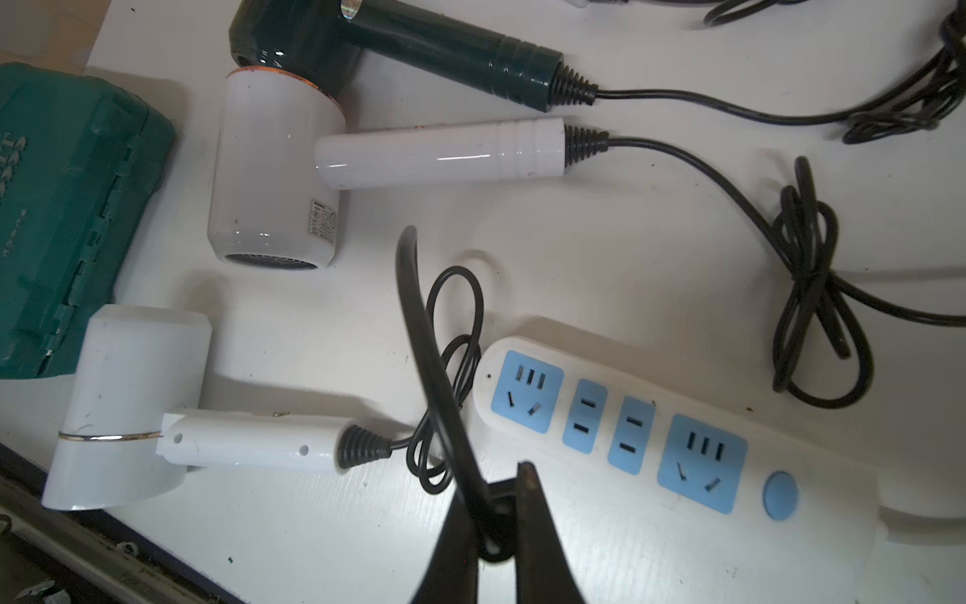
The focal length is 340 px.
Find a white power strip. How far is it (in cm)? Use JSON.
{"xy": [823, 500], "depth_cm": 15.1}
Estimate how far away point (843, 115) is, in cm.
19.3
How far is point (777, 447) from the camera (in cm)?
15.8
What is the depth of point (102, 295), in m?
0.30
